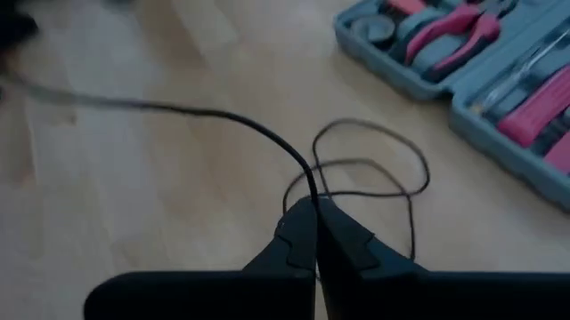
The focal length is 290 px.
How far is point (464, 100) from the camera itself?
21.3 cm

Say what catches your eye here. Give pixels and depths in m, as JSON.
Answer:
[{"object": "tool kit", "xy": [485, 67], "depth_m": 0.228}]

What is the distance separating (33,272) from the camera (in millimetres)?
198

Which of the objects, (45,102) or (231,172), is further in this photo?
(45,102)

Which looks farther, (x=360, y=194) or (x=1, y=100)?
(x=1, y=100)

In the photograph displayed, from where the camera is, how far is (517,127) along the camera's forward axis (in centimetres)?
19.8

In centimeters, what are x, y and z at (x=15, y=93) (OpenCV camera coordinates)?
(-26.8, -6.7, 28.4)

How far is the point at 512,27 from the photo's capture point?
0.254 m

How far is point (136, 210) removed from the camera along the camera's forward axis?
21.5 cm

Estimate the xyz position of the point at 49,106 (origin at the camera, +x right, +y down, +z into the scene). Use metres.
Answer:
(-0.226, -0.053, 0.273)

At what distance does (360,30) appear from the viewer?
26.7 cm

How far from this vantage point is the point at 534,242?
185mm

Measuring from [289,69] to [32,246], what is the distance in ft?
0.810

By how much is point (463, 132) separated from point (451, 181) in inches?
1.58

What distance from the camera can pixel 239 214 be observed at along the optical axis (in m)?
0.208

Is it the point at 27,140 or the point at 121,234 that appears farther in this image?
the point at 27,140

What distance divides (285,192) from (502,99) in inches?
7.11

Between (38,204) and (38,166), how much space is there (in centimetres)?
3.7
